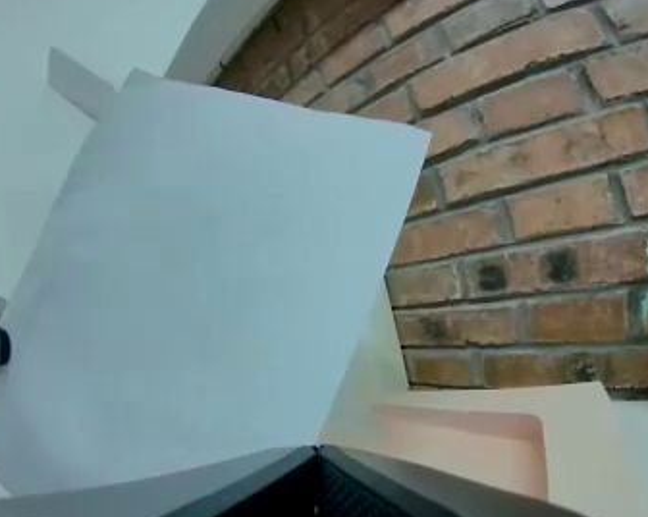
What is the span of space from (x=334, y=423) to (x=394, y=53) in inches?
19.81

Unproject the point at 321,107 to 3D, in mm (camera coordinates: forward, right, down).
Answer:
(452, -4, -244)

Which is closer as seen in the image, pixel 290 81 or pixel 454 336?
pixel 454 336

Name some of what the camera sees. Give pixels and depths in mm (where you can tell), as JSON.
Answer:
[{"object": "sheet", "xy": [199, 276]}, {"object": "folder", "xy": [469, 440], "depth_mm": 227}]

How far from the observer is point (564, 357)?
25.7cm

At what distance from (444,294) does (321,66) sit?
39.6cm

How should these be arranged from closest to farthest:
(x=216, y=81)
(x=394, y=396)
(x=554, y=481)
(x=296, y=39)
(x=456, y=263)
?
(x=554, y=481)
(x=394, y=396)
(x=456, y=263)
(x=296, y=39)
(x=216, y=81)

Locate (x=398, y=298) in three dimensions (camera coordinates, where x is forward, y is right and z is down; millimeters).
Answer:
(400, 105, 54)

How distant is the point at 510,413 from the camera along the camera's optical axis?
0.634ft

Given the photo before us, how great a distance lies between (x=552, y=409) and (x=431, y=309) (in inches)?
8.07

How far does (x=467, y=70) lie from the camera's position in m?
0.298

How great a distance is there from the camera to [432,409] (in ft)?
0.792

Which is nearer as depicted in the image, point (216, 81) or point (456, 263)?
point (456, 263)

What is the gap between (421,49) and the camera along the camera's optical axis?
12.98 inches

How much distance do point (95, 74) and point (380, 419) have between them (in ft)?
3.002

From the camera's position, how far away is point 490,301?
31.4 cm

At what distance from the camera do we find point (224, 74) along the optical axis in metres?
0.617

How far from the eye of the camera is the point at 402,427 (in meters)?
0.279
